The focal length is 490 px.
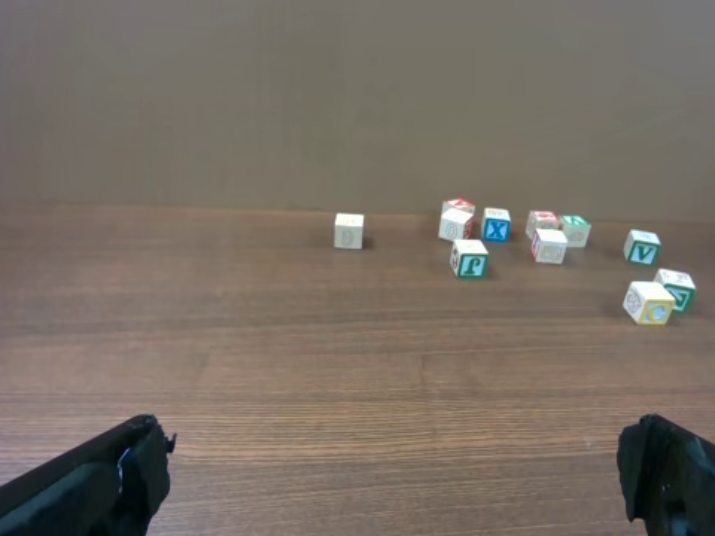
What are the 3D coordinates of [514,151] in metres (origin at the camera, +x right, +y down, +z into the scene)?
(0.201, -0.149, 0.601)

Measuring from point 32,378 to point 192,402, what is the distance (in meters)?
0.115

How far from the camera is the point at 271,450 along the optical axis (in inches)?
11.92

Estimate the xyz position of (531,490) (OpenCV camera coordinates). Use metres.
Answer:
(0.104, 0.133, 0.279)

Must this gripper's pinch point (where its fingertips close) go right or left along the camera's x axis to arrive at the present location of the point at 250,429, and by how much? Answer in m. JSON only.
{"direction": "left", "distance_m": 0.076}

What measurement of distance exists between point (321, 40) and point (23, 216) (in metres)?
0.387

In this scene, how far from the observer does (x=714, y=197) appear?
63.4cm

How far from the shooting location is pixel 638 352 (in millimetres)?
394

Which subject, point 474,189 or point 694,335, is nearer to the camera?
point 694,335

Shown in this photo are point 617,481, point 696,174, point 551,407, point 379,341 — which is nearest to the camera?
point 617,481

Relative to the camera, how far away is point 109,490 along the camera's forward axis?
81 mm

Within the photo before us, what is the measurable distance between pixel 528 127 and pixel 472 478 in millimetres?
450

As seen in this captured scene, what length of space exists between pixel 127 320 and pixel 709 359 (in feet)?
1.619

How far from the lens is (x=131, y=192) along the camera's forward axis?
617mm

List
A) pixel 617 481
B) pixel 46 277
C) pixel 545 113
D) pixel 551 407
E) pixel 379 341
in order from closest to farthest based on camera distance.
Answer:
pixel 617 481, pixel 551 407, pixel 379 341, pixel 46 277, pixel 545 113

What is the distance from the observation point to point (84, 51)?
0.538 metres

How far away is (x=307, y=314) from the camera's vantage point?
0.429 m

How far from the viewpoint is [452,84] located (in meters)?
0.559

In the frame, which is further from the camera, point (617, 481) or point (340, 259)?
point (340, 259)

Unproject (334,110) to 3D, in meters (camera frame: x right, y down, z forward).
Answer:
(-0.026, -0.184, 0.573)

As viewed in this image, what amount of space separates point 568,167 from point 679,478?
1.987ft

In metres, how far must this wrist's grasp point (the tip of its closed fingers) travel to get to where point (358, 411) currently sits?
0.246

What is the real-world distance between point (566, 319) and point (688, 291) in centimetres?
12.9

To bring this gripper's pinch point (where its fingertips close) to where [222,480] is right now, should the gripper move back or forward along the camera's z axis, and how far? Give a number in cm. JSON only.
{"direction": "forward", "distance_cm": 19.0}

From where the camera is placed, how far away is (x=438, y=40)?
536 mm

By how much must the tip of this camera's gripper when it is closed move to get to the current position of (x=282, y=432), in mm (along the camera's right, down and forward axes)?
(-56, 72, 221)

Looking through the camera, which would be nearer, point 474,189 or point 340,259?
point 340,259
